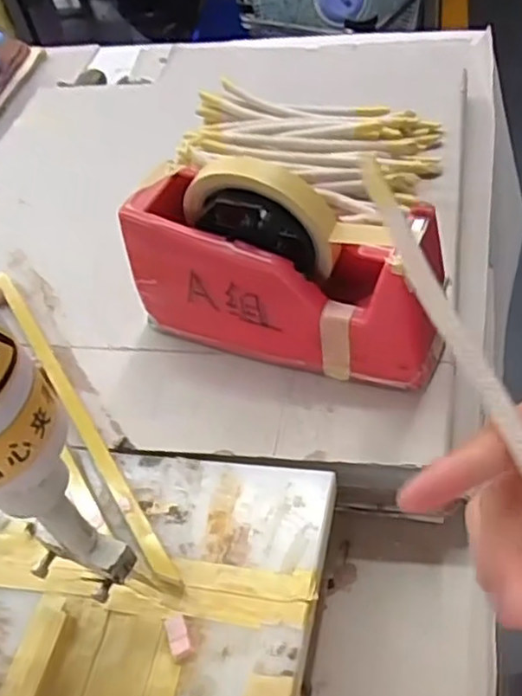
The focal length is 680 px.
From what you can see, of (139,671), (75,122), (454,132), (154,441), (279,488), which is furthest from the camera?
(75,122)

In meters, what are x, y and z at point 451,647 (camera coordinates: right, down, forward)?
(0.110, 0.173, 0.369)

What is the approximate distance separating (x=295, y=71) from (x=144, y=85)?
16.9cm

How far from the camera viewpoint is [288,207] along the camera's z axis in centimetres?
39.1

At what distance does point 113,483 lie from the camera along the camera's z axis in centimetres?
41.0

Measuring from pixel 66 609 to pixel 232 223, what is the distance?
0.798 ft

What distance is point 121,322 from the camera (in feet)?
1.667

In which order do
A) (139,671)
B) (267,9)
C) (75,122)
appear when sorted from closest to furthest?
(139,671)
(75,122)
(267,9)

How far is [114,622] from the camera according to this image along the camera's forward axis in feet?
1.160

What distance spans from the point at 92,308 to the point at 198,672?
288 mm

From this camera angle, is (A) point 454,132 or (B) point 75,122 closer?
(A) point 454,132

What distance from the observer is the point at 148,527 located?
1.252 ft

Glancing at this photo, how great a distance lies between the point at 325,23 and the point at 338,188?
3.918 feet

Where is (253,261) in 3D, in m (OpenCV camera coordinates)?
(-0.003, -0.048, 0.404)

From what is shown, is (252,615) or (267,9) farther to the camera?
(267,9)

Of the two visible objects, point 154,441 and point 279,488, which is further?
point 154,441

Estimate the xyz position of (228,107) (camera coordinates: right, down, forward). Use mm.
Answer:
(-26, -208, 624)

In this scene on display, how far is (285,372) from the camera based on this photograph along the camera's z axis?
0.448m

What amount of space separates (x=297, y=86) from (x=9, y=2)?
1418mm

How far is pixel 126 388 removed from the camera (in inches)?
18.22

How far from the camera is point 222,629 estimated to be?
34.2cm

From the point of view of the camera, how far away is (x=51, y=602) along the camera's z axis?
1.210ft

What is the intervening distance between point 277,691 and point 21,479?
166 mm
